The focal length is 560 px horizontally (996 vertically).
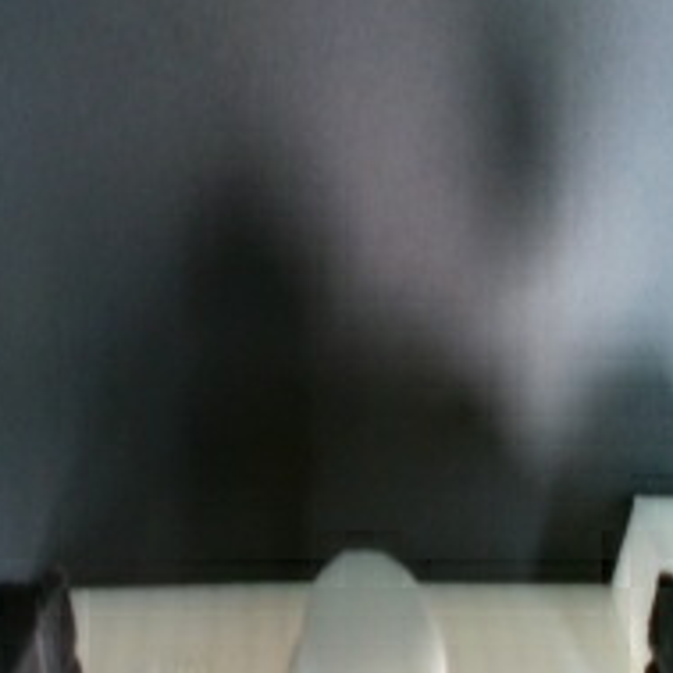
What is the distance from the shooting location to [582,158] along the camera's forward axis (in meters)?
0.092

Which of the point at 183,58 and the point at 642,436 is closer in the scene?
the point at 183,58

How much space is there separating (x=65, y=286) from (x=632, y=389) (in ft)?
0.333

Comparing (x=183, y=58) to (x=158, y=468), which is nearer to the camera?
(x=183, y=58)

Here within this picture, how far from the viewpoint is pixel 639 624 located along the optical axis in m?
0.115

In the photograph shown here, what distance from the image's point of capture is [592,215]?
0.313 feet

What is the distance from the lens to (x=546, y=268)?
0.098m

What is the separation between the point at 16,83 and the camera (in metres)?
0.078

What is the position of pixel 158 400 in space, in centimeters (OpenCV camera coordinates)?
(-3.1, 0.6, 9.8)

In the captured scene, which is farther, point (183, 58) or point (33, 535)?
point (33, 535)

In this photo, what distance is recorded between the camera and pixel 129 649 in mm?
105

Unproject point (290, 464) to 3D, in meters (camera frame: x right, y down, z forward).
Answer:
(-0.009, 0.014, 0.106)

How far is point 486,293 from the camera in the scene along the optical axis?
9.8cm

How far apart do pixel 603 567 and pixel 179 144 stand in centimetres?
10.0

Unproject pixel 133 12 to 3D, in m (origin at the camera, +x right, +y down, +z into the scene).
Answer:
(-0.028, -0.025, 0.077)

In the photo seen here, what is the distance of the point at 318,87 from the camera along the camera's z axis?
3.27 inches

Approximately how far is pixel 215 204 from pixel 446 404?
0.155 feet

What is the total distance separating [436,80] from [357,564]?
4.3 centimetres

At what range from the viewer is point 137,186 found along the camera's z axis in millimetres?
85

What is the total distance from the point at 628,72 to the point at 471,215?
2.6 centimetres
